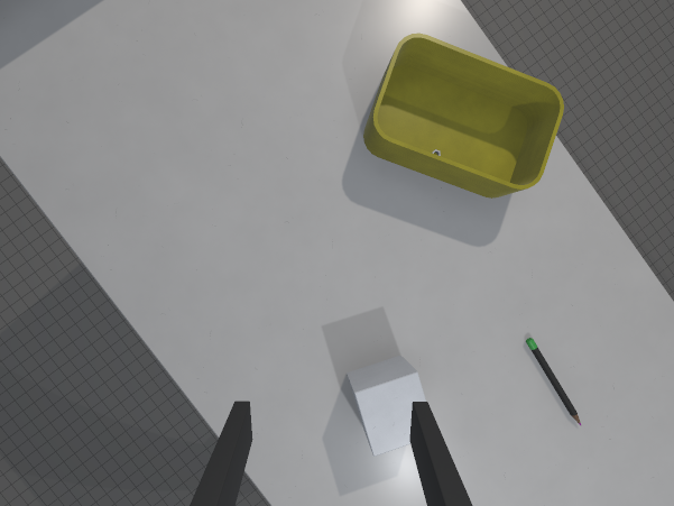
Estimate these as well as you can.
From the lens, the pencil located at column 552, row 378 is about 0.463 metres away.
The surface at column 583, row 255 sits 0.477 metres from the camera.
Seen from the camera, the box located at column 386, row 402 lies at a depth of 0.384 metres.
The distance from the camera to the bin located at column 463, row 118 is 0.461 metres.
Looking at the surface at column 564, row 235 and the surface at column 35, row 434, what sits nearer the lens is the surface at column 564, row 235.
